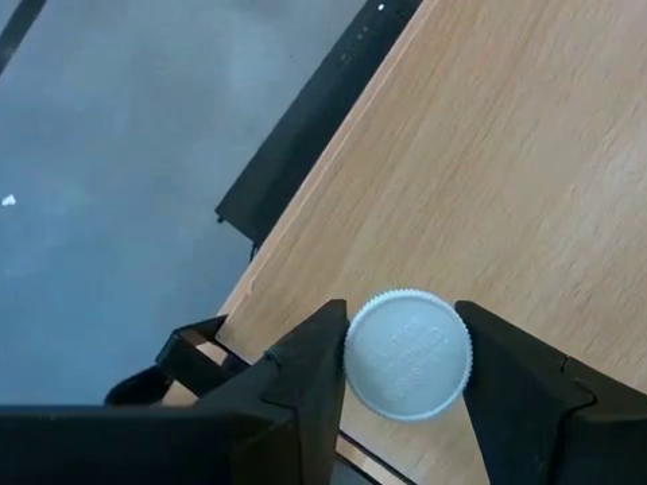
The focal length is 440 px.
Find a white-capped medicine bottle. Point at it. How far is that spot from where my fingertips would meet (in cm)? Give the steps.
Where the fingertips would meet: pixel (408, 322), depth: about 11.0 cm
White-capped medicine bottle: pixel (405, 353), depth: about 8.7 cm
Forward = object depth - fingertip depth = 8.7 - 11.0 = -2.3 cm
Right of the fingertips: about -0.3 cm
Down from the fingertips: about 0.2 cm
Straight-line distance = sqrt(forward^2 + right^2 + down^2) = sqrt((-2.3)^2 + (-0.3)^2 + 0.2^2) = 2.3 cm
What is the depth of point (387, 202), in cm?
14.8
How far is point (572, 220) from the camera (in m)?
0.142
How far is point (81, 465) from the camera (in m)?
0.035
